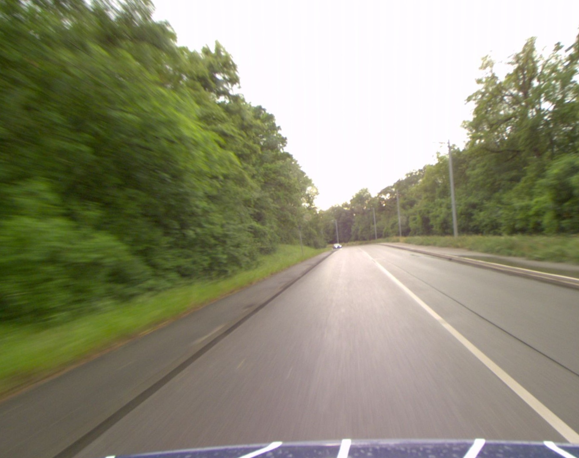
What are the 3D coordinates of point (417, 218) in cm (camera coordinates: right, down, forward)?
(2222, -178, 6491)

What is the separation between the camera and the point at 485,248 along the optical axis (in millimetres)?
21224

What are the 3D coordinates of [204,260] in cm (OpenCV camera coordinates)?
(-308, 123, 1566)

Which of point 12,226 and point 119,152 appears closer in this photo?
point 12,226

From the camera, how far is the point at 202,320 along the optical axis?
8683 millimetres

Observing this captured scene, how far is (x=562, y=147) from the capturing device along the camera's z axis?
27305 mm

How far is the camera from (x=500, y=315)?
7215mm

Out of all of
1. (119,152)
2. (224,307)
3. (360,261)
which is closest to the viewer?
(224,307)

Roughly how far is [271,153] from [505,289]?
35711 mm

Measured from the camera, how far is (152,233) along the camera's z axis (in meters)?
13.5

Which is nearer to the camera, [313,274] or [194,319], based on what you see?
[194,319]

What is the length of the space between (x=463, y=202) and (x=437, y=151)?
22956 millimetres

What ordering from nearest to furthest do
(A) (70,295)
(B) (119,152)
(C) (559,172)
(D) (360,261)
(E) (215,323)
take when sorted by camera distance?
(E) (215,323) < (A) (70,295) < (B) (119,152) < (C) (559,172) < (D) (360,261)

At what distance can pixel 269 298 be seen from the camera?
11255 mm

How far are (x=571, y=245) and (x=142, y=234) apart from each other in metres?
15.8

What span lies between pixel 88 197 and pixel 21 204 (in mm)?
5697

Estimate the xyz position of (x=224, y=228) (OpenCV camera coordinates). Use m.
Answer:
(-2.72, 0.01, 18.20)

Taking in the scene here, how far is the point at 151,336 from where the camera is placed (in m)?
7.38

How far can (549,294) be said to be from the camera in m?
8.96

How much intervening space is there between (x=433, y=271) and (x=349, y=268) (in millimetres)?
6055

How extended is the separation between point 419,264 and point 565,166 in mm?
8563

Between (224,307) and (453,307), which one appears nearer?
(453,307)

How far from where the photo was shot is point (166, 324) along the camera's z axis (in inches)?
318
